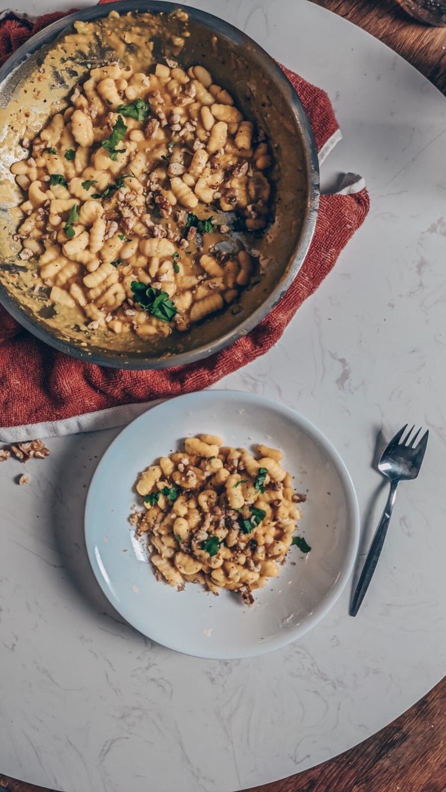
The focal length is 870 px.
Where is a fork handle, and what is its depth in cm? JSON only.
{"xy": [374, 552], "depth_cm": 76.0}
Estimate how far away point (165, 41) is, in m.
0.722
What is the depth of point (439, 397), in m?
0.771
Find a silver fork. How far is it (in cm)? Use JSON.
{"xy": [396, 473], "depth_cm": 76.2}
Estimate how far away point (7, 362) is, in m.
0.759
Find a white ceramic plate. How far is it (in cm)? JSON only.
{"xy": [201, 607], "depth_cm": 76.4}
